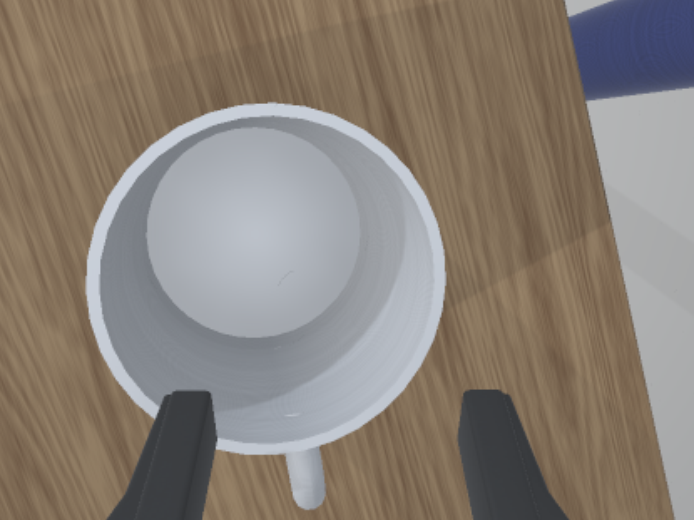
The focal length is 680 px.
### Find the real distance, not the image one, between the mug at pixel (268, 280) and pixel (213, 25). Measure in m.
0.099 metres.

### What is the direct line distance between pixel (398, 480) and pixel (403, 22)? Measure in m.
0.191 metres.

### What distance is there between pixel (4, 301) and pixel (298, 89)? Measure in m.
0.137 metres.

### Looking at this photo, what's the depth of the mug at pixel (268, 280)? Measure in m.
0.267 metres.

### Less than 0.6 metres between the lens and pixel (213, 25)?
Yes.

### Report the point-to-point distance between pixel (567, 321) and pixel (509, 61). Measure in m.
0.114 metres.

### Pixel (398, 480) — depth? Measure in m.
0.295 metres.

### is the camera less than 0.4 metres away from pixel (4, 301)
Yes.

